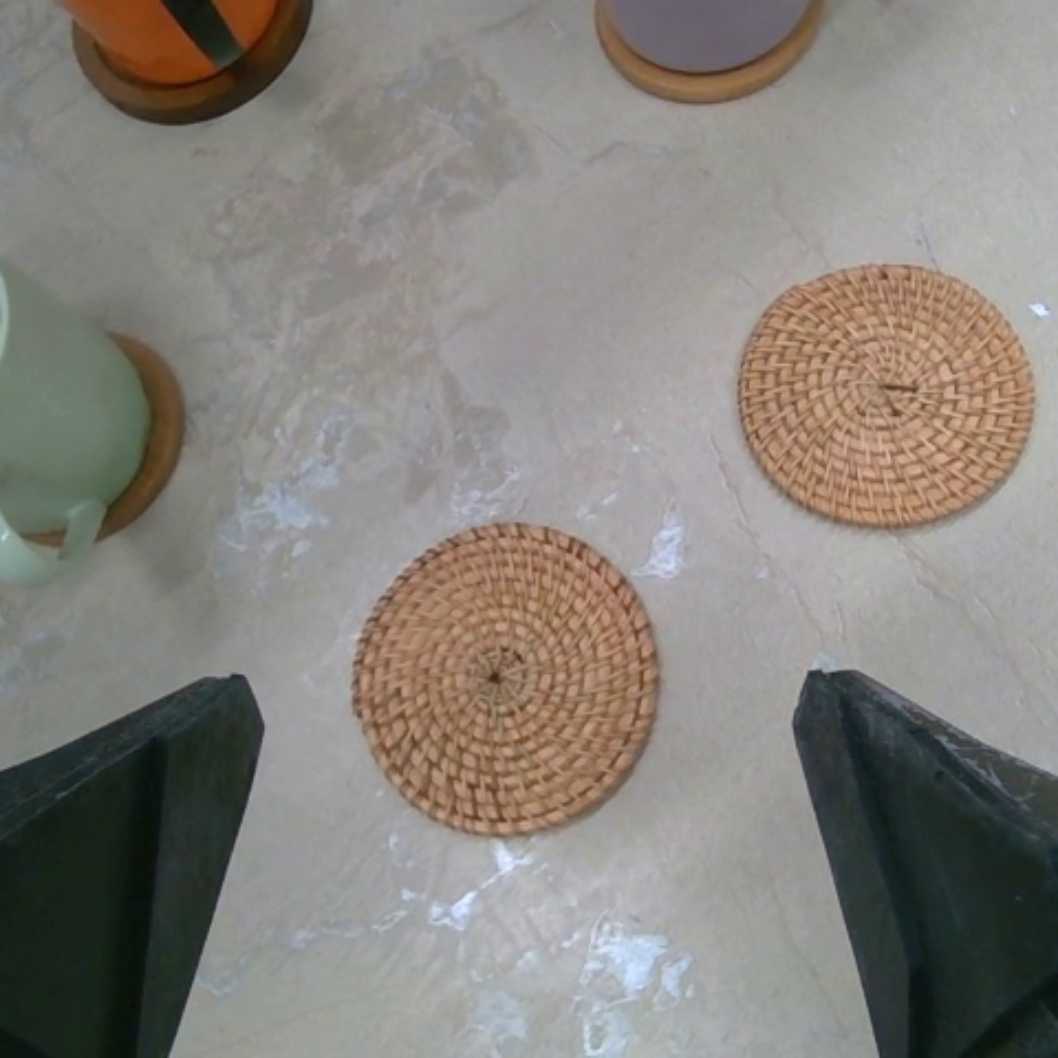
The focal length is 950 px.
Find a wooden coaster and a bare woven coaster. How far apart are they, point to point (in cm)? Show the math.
Wooden coaster: pixel (173, 104), depth ~ 40.1 cm
Bare woven coaster: pixel (505, 666), depth ~ 32.8 cm
Difference in the image plane ~ 27.3 cm
Depth difference = 40.1 - 32.8 = 7.3 cm
Straight-line distance = sqrt(difference in the image plane**2 + depth difference**2) = sqrt(27.3**2 + 7.3**2) = 28.3 cm
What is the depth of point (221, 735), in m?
0.135
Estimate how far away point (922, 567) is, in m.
0.318
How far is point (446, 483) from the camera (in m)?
0.352
